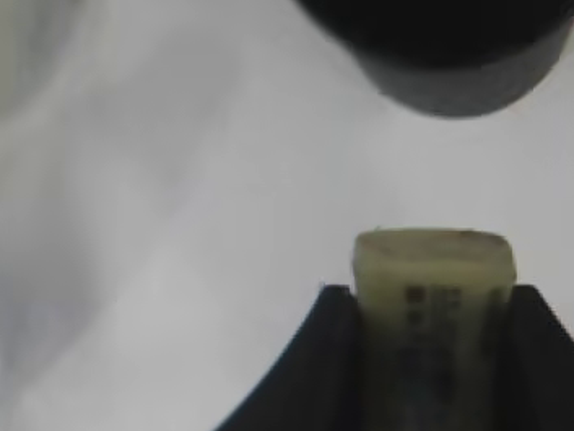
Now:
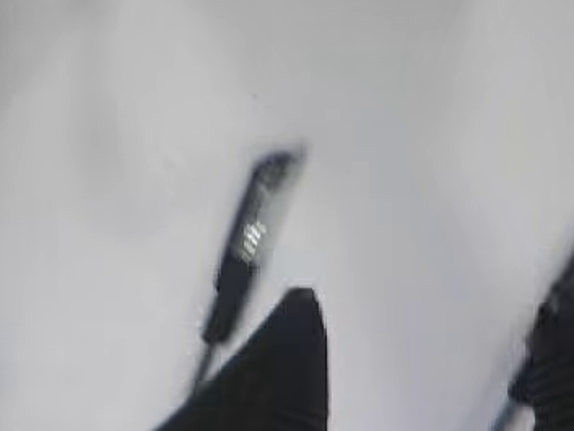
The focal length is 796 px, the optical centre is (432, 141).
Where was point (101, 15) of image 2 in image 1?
[212, 234]
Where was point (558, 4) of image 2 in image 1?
out of view
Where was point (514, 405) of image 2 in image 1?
out of view
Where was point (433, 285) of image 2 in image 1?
out of view
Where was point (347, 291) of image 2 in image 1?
out of view
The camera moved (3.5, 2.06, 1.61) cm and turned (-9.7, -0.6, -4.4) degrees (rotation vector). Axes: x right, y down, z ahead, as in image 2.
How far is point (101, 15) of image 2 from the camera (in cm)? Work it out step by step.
Same point in image 1: (212, 234)
Lens distortion: small
Without the rotation = (212, 234) rotated by (9.7, 0.6, 4.4) degrees = (220, 82)
Parallax in x = 220 − 101 = 119 px
Pixels from centre = 220 − 432 = -212 px
Depth = (focal length × move right − pixels from centre × move ahead) / parallax = (796 × 3.5 − (-212) × 1.61) / 119 = (2786 − (-341.32)) / 119 = 3127.32 / 119 = 26.3 cm
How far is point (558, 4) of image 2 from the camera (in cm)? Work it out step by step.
Same point in image 1: out of view, so can't triangulate
Depth by eye ≈ 25.2 cm
